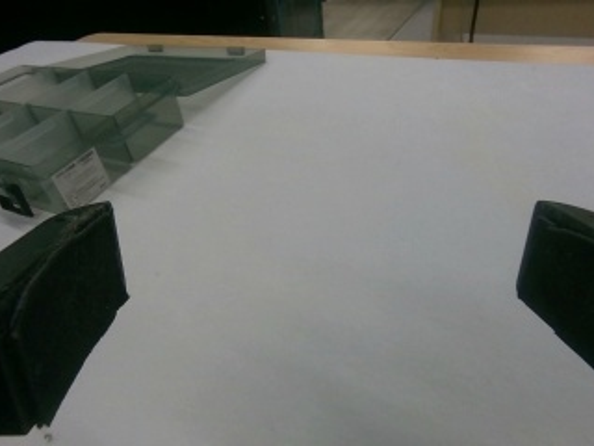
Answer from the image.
| camera-to-spot at (266, 153) distance | 28.8 cm. |
| closest between the spot at (477, 123) and the spot at (459, 290) | The spot at (459, 290). |
| depth of the spot at (203, 354) | 17.3 cm. |
| range to the spot at (125, 389) | 16.5 cm. |
| spatial distance the spot at (160, 305) to the spot at (125, 389) | 4.2 cm. |
| camera-to-spot at (578, 181) distance | 22.0 cm. |
